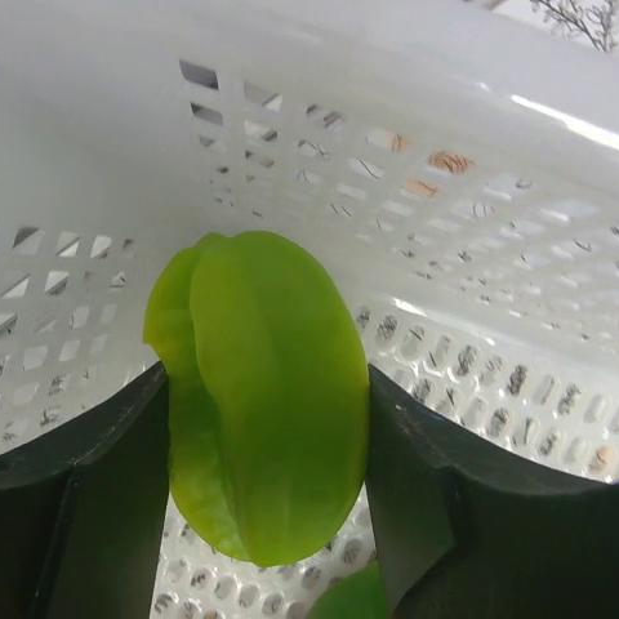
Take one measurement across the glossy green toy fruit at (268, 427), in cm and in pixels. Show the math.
True size ≈ 8.3 cm
Opposite edges: (235, 236), (292, 562)
Size in pixels = √((292 − 235)² + (562 − 236)²) = 331 px
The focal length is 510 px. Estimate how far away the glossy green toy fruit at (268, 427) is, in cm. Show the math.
Depth = focal length × true size ÷ size in pixels = 510 × 8.3 ÷ 331 = 12.8 cm
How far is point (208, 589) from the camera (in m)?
0.188
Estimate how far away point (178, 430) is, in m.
0.129
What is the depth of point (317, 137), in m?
0.084
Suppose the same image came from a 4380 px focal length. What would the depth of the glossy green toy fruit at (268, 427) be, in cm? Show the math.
Depth = focal length × true size ÷ size in pixels = 4380 × 8.3 ÷ 331 = 109.8 cm
